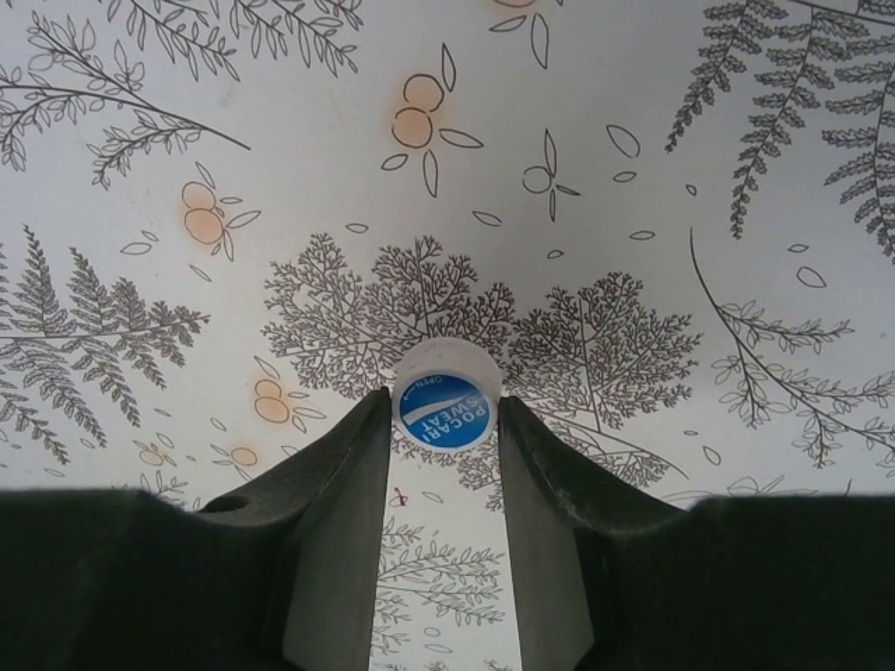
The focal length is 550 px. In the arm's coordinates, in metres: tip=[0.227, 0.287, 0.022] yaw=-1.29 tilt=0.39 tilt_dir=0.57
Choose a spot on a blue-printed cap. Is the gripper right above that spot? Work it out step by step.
Blue-printed cap: at (445, 399)
Where the gripper would land: (443, 403)
Offset right in the picture ≈ 0.000 m
Offset up in the picture ≈ 0.004 m
Picture right, in the arm's axes = (cos(yaw), sin(yaw)) = (cos(-1.29), sin(-1.29)) = (0.277, -0.961)
Picture up, in the arm's axes = (-sin(yaw), cos(yaw)) = (0.961, 0.277)
Move = offset right × picture right + offset up × picture up = 0.000 × (0.277, -0.961) + 0.004 × (0.961, 0.277) = (0.004, 0.001) m
Goal = tip + move = (0.227, 0.287) + (0.004, 0.001) = (0.231, 0.288) m
Length of the move = √(0.004² + 0.001²) = 0.004 m
Lined up (within 0.02 m)? 0.004 < 0.02, so yes
